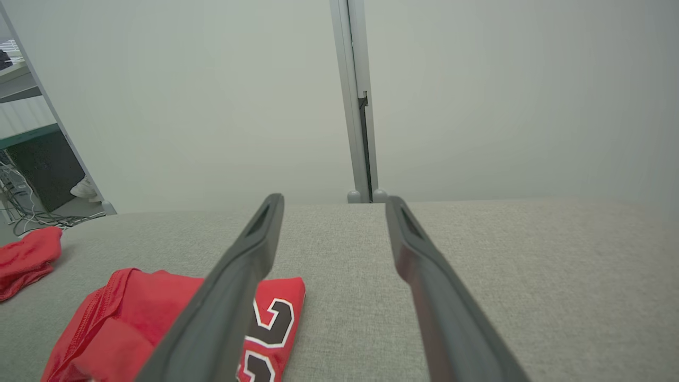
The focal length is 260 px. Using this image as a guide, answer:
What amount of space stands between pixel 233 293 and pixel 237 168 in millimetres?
756

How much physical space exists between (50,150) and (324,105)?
2188 millimetres

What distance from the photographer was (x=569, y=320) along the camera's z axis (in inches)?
7.70

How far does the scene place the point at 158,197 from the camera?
896mm

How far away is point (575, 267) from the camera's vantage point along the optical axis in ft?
0.794

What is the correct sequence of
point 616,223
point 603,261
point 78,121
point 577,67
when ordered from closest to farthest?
point 603,261, point 616,223, point 577,67, point 78,121

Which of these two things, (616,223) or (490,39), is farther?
(490,39)

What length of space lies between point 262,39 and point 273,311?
590 millimetres

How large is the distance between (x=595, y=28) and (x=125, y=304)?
809 millimetres

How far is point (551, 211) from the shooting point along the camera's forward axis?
33.6 cm

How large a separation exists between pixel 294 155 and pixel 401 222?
2.090 ft

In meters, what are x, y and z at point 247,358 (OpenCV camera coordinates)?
(-0.063, 0.119, 0.178)

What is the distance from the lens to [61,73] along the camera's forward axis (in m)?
0.742

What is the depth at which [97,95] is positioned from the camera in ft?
2.459

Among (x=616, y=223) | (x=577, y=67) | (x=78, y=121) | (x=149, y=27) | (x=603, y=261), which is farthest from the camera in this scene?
(x=78, y=121)

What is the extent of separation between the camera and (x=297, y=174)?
28.69 inches

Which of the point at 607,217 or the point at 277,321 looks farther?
the point at 607,217

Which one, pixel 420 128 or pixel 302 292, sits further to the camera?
pixel 420 128

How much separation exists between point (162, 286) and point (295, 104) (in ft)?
1.636

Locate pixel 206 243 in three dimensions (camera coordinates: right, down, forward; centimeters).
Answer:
(-18.7, 8.0, 36.7)

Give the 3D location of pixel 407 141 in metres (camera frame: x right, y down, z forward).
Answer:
(0.168, -0.111, 0.624)

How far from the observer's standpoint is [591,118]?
512 millimetres

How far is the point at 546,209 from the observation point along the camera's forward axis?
0.340 meters
